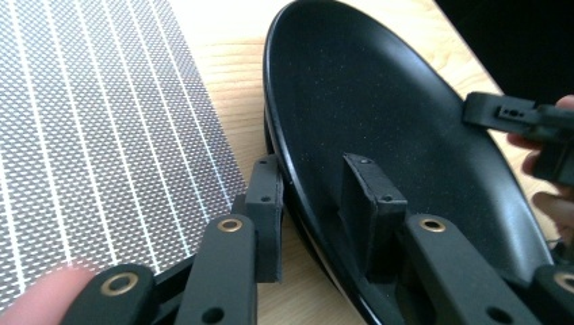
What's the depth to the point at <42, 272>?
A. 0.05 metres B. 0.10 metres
B
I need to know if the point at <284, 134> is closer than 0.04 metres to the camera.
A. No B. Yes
A
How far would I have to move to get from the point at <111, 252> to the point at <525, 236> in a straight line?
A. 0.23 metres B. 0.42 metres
A
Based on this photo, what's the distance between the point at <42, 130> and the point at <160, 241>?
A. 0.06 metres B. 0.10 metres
A
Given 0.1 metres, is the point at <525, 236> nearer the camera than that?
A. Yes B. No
B
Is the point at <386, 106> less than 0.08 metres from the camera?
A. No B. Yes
A
